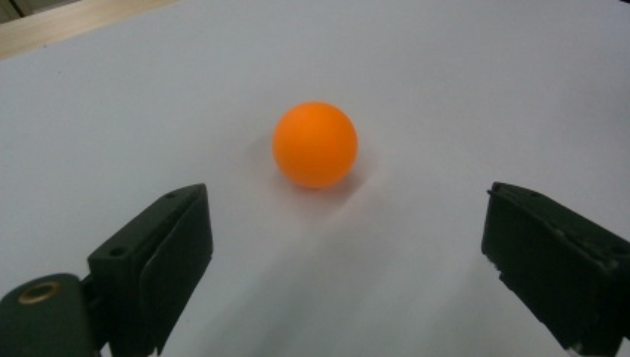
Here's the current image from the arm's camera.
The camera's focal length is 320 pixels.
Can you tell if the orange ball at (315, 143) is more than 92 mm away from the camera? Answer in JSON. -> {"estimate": true}
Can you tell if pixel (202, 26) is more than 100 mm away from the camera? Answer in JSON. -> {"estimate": true}
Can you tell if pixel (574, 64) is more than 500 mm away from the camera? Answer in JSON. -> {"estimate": false}
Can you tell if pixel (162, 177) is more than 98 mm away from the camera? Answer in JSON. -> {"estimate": true}
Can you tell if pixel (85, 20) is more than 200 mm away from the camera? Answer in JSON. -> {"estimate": true}
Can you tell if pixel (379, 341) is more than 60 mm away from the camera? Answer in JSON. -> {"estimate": true}
